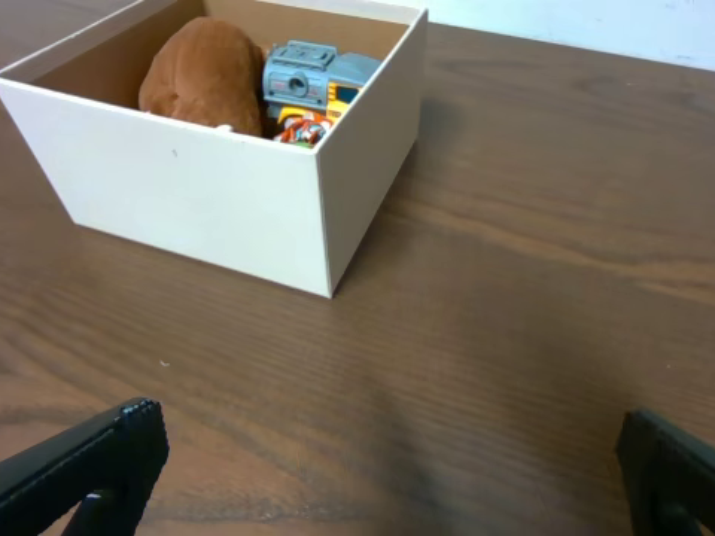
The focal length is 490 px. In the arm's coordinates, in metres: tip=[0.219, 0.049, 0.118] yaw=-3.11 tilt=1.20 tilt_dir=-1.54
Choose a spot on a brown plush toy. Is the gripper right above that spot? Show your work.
Brown plush toy: pixel (201, 84)
Going straight down, the gripper lands: below the image
Gap right in the image ≈ -0.121 m
Gap up in the image ≈ 0.259 m
Image right, in the arm's axes = (cos(yaw), sin(yaw)) = (cos(-3.11), sin(-3.11)) = (-1.000, -0.032)
Image up, in the arm's axes = (-sin(yaw), cos(yaw)) = (0.032, -1.000)
Move = gap right × image right + gap up × image up = -0.121 × (-1.000, -0.032) + 0.259 × (0.032, -1.000) = (0.129, -0.255) m
New position = tip + move = (0.219, 0.049) + (0.129, -0.255) = (0.348, -0.206) m
Length of the move = √(0.129² + (-0.255)²) = 0.286 m
Lined up (within 0.02 m)? 0.286 ≥ 0.02, so no
